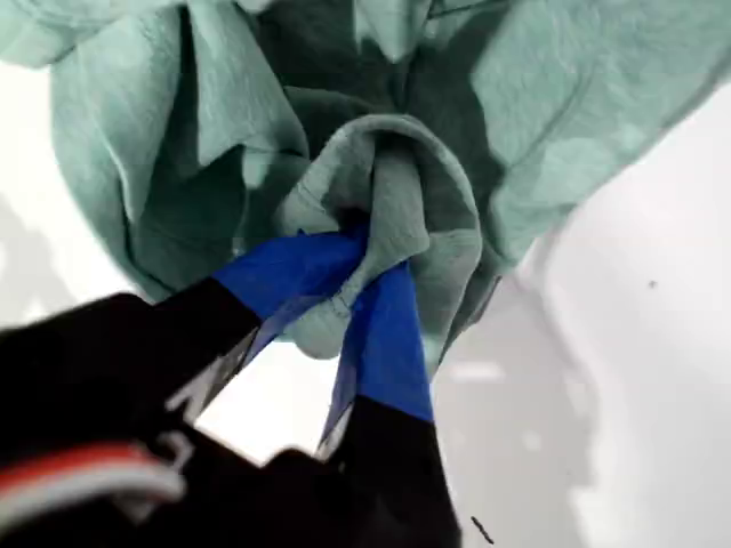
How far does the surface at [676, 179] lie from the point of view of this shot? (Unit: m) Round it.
It's 0.19 m away.
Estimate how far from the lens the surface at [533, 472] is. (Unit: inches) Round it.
The depth is 10 in.
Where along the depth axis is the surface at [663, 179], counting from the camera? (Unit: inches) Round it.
Depth: 7 in.
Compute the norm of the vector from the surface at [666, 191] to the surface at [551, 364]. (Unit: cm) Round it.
Roughly 8 cm in a straight line.
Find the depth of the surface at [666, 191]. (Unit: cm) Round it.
About 19 cm from the camera.
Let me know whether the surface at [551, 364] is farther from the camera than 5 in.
yep
